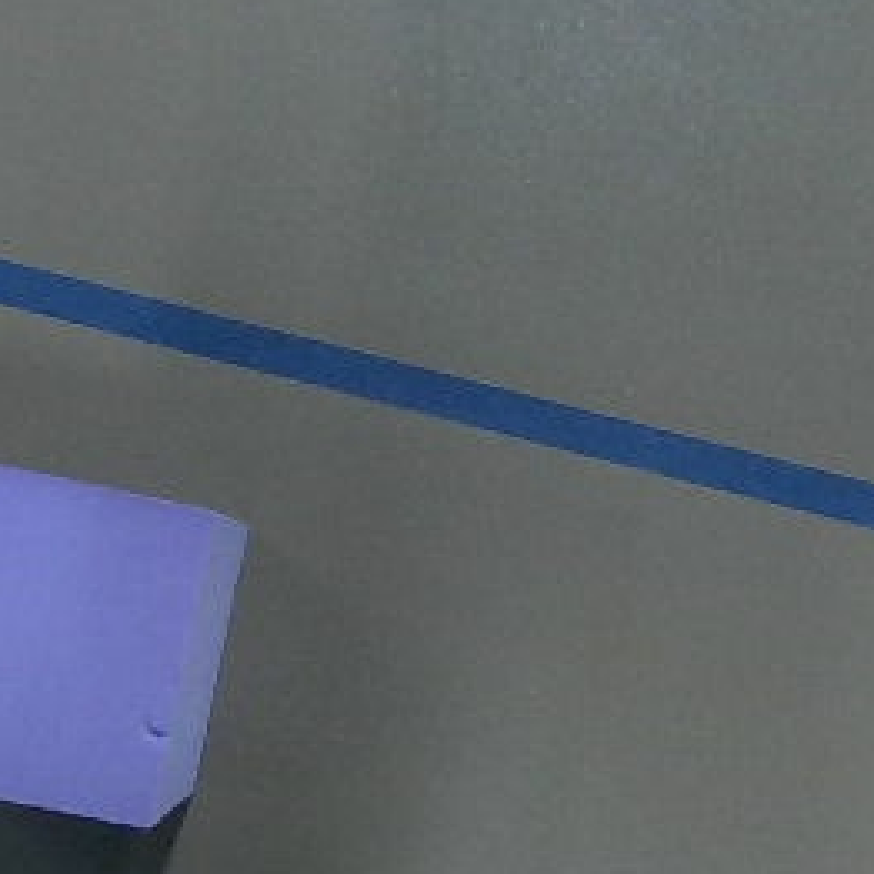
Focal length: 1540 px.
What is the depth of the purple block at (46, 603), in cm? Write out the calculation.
True size ≈ 6.0 cm
Edge pixels: (4, 803), (72, 483)
Apparent size = √((72 - 4)² + (803 - 483)²) = 327 px
Distance from the camera = focal length × true size / apparent size = 1540 × 6.0 / 327 = 28.3 cm
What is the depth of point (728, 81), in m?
0.356
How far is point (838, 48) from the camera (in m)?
0.357
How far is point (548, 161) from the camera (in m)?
0.354
